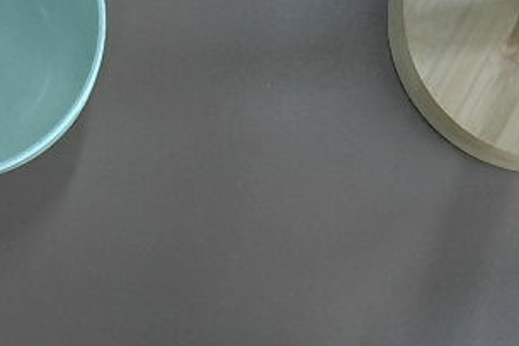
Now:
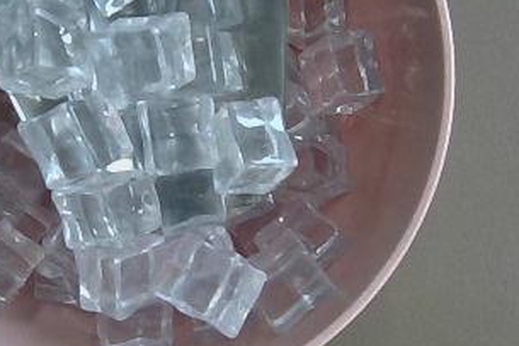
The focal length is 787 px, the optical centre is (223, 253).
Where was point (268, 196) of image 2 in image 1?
out of view
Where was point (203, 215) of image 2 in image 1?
out of view
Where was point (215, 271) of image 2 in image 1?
out of view
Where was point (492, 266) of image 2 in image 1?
out of view
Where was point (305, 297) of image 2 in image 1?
out of view
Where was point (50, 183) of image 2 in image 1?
out of view
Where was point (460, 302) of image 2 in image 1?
out of view
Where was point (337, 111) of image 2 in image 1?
out of view
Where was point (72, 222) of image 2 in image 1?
out of view
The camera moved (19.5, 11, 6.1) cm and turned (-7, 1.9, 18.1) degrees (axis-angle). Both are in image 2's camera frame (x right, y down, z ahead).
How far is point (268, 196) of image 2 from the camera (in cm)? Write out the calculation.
In image 1: out of view, so can't triangulate
Depth ≈ 27.0 cm
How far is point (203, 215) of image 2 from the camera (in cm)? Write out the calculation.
In image 1: out of view, so can't triangulate
Depth ≈ 24.9 cm
